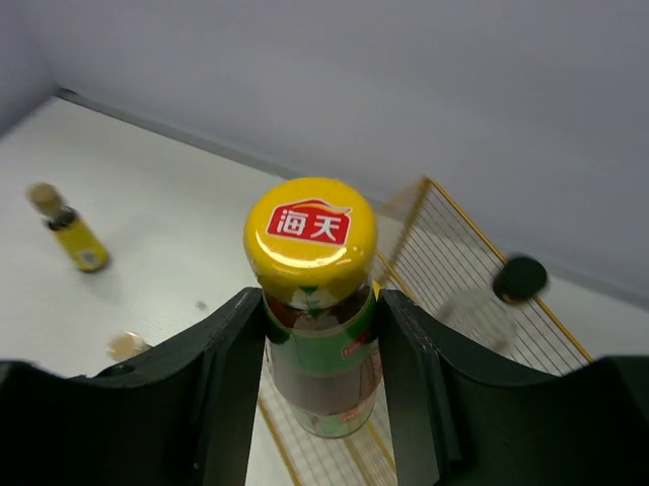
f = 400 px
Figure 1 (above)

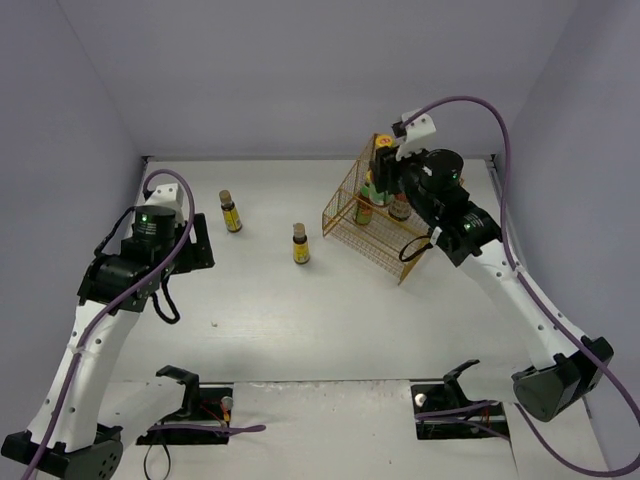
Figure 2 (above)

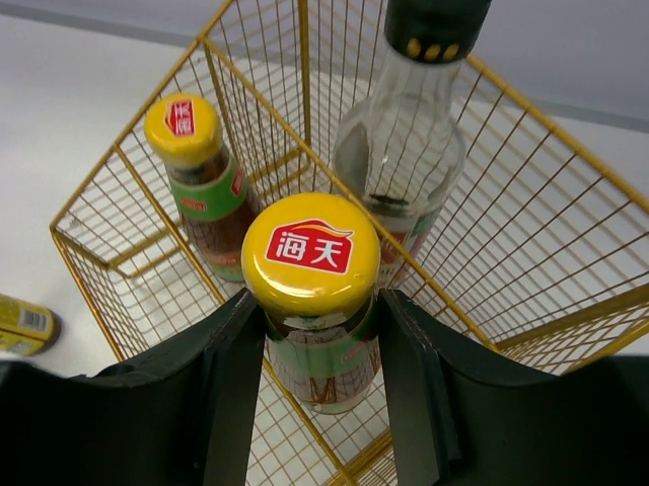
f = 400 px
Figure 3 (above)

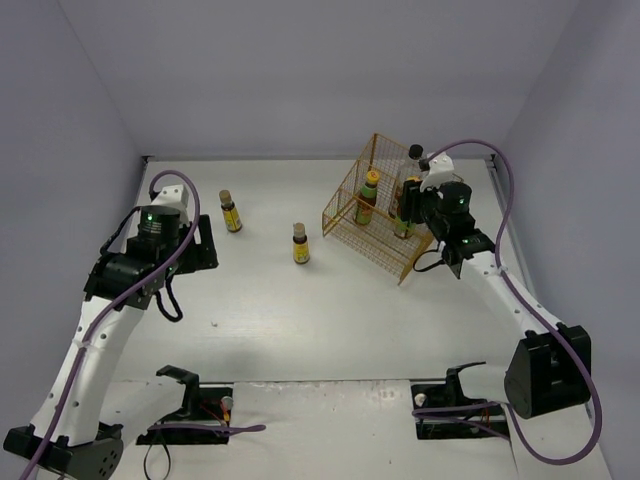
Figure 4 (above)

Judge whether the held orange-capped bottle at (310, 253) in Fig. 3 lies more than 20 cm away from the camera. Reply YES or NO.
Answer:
NO
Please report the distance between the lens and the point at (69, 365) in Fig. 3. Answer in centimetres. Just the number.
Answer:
34.6
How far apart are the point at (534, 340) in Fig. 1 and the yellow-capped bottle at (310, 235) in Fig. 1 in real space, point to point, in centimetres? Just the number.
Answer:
55.3
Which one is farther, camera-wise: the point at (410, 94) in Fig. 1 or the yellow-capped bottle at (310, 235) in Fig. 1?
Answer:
point at (410, 94) in Fig. 1
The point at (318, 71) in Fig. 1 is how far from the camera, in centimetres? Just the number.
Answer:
53.9
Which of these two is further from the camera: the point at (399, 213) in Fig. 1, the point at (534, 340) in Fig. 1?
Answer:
point at (399, 213) in Fig. 1
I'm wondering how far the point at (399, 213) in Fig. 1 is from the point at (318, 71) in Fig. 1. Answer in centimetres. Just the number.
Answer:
25.0
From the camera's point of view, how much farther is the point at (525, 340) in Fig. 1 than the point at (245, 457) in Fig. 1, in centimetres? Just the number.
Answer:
43.1
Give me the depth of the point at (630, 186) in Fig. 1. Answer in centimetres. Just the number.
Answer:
48.7
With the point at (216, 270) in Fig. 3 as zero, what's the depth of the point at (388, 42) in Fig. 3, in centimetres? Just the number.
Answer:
-16.7
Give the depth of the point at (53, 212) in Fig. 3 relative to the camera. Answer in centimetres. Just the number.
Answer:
40.8
